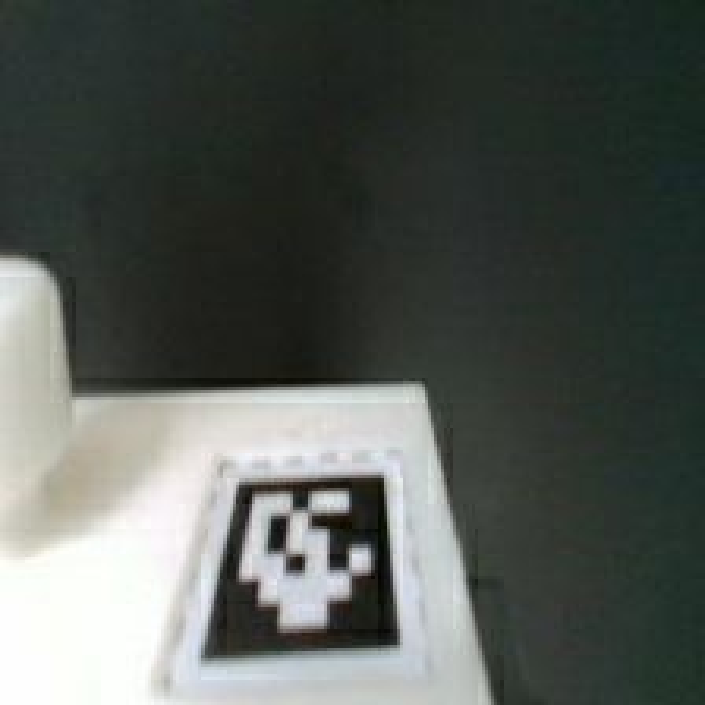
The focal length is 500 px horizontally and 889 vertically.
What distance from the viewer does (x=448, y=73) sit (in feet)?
0.41

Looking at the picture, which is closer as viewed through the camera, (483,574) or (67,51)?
(67,51)

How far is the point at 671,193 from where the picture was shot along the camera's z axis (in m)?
0.13

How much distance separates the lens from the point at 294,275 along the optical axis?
0.13 m

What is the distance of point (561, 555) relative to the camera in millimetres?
157

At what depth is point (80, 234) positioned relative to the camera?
0.422ft

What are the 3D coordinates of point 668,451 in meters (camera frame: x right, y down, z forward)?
(0.094, 0.018, 0.151)

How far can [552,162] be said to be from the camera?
131mm

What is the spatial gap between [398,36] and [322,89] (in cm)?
2.0

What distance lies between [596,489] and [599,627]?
3.0cm

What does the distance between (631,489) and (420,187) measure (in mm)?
86

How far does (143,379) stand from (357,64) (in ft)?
0.25

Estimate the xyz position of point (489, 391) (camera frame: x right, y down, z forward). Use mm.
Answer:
(38, 7, 143)

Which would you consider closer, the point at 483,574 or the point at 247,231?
the point at 247,231

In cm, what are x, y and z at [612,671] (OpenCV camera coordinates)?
(8.5, 6.1, 16.7)

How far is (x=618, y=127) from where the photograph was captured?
0.13 m

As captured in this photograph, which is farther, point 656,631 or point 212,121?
point 656,631

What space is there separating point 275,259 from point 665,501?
0.13m

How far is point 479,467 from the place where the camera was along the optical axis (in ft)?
0.49

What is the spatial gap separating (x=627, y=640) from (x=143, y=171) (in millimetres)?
168

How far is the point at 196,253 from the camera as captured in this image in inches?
5.15
